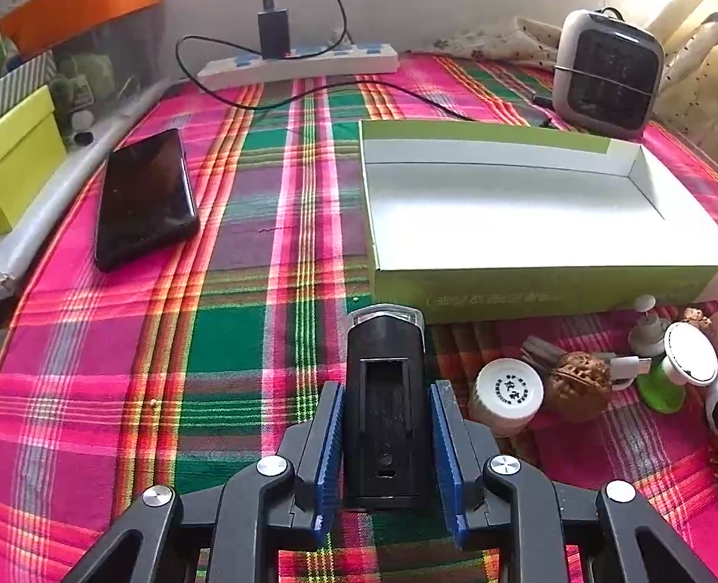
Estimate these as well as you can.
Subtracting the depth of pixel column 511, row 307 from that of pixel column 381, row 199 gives seven centimetres.
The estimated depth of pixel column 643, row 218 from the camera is twenty-three centimetres.
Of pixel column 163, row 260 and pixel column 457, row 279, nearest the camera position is pixel column 457, row 279.
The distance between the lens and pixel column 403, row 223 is twenty-two centimetres.
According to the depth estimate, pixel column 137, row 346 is seventeen centimetres from the camera.
